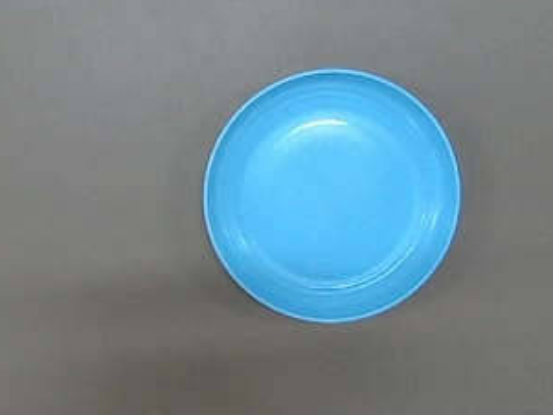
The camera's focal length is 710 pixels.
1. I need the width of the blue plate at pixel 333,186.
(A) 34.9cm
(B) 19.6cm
B
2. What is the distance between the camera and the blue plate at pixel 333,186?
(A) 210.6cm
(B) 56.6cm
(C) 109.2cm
B
